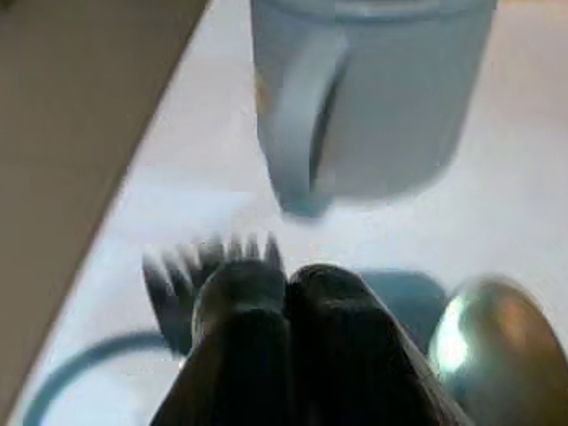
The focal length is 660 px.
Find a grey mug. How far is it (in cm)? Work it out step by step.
Pixel: (371, 65)
Endpoints: (253, 51), (488, 29)
Span in the image = sqrt((488 - 253)^2 + (51 - 29)^2) = 236 px
Physical span ≈ 6.8 cm
Distance = focal length * physical span / span in the image = 660 * 6.8 / 236 = 19.0 cm
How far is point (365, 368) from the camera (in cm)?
7.0
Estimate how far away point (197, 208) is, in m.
0.24
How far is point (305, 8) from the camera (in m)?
0.18
